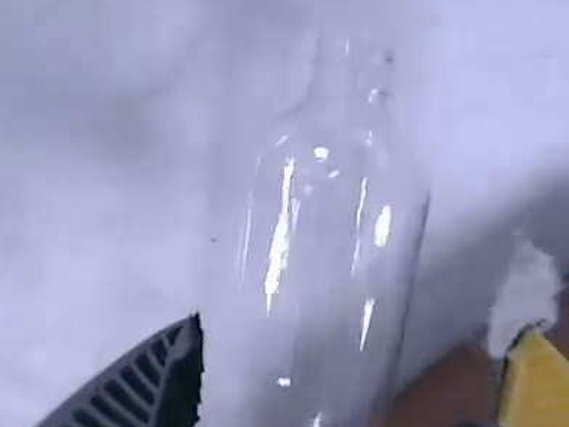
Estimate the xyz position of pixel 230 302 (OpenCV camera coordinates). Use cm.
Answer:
(-1.5, 2.4, 17.4)

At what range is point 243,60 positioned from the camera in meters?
0.157

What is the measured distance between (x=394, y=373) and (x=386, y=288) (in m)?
0.031

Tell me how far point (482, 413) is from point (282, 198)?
0.080 metres

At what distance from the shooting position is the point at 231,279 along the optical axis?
172 mm

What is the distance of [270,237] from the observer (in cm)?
17.3

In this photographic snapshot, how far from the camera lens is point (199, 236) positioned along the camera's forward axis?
0.546 feet

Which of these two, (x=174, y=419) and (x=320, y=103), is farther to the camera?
(x=320, y=103)

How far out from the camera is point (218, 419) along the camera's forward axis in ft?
0.600

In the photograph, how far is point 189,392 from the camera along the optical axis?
0.382 ft

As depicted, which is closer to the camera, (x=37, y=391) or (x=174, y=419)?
(x=174, y=419)

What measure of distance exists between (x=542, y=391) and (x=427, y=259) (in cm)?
9.4

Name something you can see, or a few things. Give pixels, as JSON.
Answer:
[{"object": "clear bottle", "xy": [336, 208]}]

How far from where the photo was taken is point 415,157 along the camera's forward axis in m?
0.186

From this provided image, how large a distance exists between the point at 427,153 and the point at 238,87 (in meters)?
0.060

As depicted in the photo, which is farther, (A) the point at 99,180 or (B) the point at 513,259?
(B) the point at 513,259

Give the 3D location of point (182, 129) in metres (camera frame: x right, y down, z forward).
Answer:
(-0.025, -0.020, 0.157)

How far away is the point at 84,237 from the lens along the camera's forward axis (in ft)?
0.510
